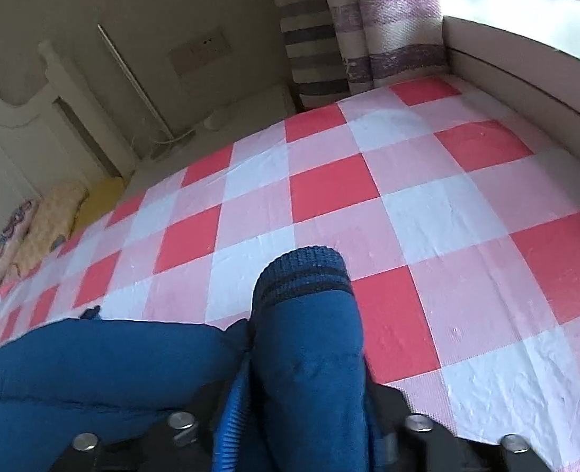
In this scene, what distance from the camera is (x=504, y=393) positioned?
94 mm

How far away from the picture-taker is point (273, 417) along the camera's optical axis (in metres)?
0.088

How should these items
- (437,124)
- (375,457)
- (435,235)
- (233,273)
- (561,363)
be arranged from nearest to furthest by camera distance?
1. (375,457)
2. (561,363)
3. (435,235)
4. (233,273)
5. (437,124)

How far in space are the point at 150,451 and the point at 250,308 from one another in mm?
117

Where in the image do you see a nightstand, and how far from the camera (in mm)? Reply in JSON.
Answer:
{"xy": [248, 105], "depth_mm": 891}

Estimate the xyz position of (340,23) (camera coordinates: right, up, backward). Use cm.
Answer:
(4.9, 22.4, -28.5)

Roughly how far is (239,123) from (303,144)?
0.590 metres

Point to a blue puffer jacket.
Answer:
(99, 381)

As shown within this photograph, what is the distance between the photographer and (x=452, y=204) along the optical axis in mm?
171

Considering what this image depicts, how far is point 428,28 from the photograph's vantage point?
0.256 meters

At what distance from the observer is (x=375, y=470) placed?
0.063 m

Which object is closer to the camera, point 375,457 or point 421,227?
point 375,457

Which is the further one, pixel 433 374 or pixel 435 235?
pixel 435 235

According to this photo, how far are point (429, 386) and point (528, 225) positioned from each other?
0.338 ft

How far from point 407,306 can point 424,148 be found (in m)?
0.131

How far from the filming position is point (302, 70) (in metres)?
0.648

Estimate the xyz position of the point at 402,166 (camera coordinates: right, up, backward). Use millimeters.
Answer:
(76, 49, -210)

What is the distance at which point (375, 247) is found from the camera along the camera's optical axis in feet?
0.564

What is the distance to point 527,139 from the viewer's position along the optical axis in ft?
0.600
